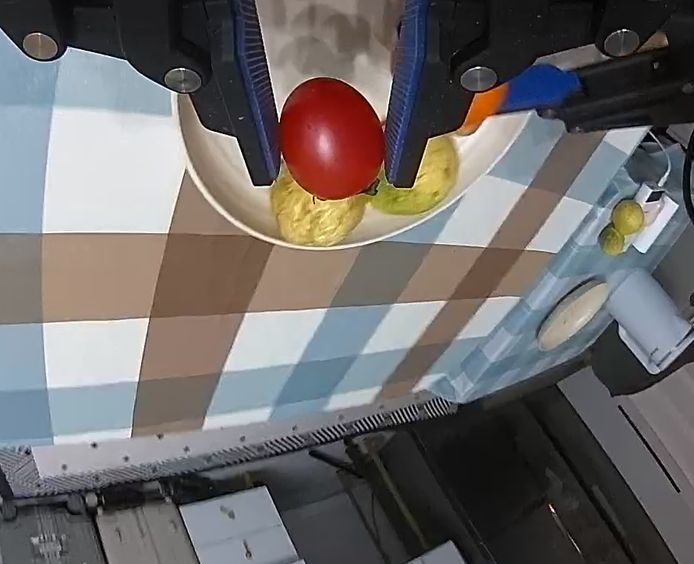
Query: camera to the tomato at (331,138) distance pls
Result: 12.9 centimeters
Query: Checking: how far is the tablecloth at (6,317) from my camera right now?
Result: 26.0 centimeters
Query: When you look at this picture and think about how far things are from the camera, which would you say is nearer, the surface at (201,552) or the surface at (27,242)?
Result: the surface at (27,242)
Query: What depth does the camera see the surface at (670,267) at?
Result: 135.6 centimeters
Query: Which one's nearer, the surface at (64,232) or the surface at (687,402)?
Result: the surface at (64,232)
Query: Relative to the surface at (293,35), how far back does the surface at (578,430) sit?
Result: 324.9 centimeters
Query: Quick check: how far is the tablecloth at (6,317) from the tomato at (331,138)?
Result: 26.6 centimeters
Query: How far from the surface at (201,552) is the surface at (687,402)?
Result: 388.2 centimeters
